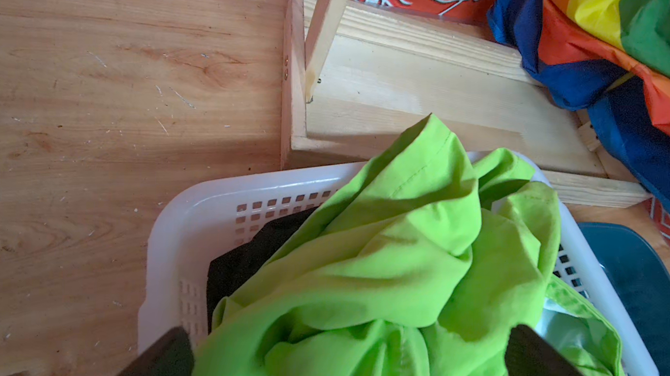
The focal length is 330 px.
For alignment with the white basket located at column 220, row 212, is a left correction of the hand required?
yes

What is the remaining forward travel for the fingers to reach the white basket located at column 220, row 212, in centimetres?
about 11.3 cm

